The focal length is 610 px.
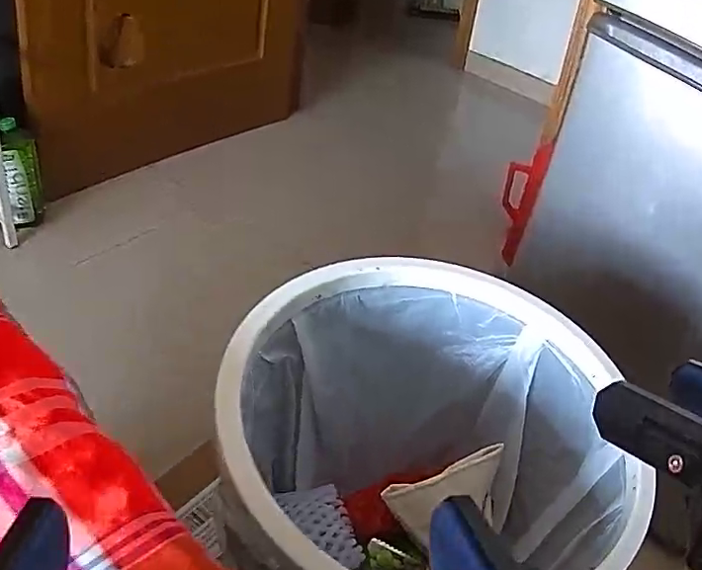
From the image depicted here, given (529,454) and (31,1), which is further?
(31,1)

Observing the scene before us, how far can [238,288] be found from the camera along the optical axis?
1.10m

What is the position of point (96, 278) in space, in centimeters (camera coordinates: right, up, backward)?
(-46.3, 1.8, -104.8)

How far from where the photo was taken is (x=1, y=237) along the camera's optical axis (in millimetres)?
1083

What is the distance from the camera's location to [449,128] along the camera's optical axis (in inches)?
75.90

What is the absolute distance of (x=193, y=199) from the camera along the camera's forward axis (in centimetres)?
130.5

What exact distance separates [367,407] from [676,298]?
453 mm

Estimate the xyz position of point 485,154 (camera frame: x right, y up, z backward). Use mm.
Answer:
(421, 401, -1819)

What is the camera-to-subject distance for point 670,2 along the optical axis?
53.7cm

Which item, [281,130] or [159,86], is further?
[281,130]

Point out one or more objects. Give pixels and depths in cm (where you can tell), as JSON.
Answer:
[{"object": "white paper bag", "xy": [437, 486]}, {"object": "white trash bin", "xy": [255, 337], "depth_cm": 31.8}]

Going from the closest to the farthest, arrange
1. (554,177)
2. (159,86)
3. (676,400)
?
(676,400)
(554,177)
(159,86)

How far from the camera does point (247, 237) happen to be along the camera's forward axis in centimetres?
122.9

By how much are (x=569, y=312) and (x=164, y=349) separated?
62.2cm

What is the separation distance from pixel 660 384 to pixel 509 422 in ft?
1.37

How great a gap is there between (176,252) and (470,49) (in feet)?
6.02

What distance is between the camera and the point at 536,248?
30.58 inches

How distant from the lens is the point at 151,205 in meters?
1.26
